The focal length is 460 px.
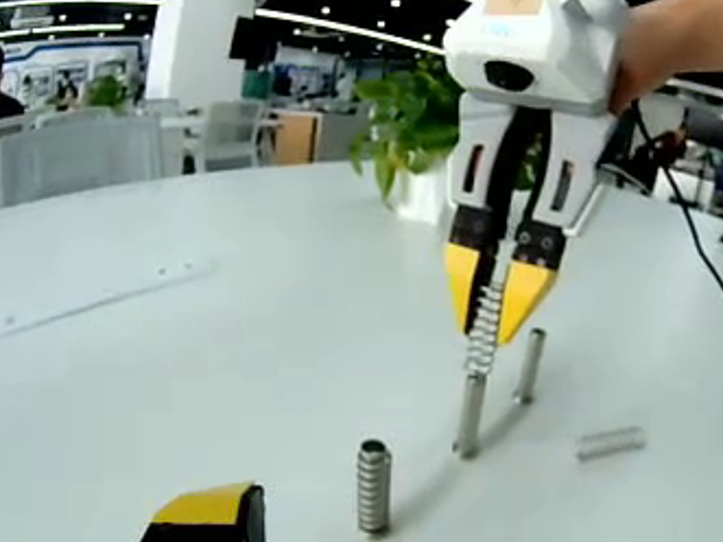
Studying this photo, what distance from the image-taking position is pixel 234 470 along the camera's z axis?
24.5cm

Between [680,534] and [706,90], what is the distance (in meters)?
6.394

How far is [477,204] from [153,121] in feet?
3.488

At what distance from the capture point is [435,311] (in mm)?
458

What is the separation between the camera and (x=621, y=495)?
22.0cm

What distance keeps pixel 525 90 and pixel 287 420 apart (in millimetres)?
239

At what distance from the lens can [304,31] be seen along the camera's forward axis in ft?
20.094

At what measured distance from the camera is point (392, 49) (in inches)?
243.01

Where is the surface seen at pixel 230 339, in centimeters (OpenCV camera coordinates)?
(-11.5, 5.6, 38.4)

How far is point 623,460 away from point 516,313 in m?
0.141

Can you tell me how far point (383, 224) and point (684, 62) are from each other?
56.8cm

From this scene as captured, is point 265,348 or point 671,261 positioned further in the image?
point 671,261

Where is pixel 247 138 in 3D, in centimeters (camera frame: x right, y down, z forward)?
(-87.3, -94.3, 323.5)

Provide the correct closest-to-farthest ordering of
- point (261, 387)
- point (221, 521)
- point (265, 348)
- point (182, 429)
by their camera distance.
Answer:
point (221, 521), point (182, 429), point (261, 387), point (265, 348)

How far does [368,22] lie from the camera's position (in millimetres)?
6040

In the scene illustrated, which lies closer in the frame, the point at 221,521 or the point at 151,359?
the point at 221,521

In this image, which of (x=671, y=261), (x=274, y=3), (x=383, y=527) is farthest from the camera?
(x=274, y=3)

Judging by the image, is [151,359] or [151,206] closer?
[151,359]

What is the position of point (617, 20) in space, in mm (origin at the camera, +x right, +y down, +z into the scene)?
(96, -106, 149)

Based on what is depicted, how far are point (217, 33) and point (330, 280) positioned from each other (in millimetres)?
5625

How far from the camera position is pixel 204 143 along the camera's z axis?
3050 mm

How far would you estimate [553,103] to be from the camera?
0.639 feet

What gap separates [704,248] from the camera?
0.847 metres
